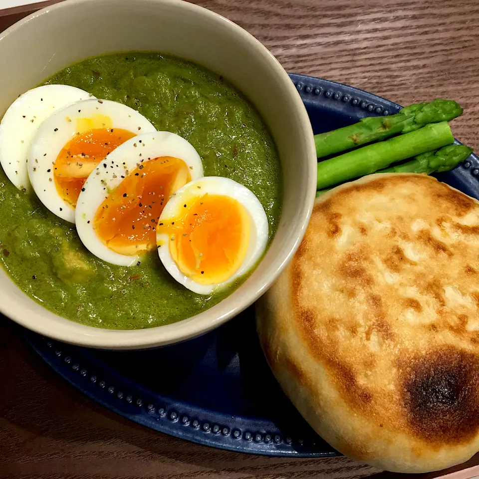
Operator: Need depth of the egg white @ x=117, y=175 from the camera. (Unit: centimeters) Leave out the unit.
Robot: 23.9
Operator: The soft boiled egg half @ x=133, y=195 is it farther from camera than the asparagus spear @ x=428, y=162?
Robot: no
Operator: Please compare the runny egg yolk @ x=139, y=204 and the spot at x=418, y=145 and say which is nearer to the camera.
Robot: runny egg yolk @ x=139, y=204
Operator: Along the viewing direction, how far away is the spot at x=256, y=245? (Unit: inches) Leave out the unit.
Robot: 9.3
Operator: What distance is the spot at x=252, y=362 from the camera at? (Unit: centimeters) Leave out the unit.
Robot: 27.2
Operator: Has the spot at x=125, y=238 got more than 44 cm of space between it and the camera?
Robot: no
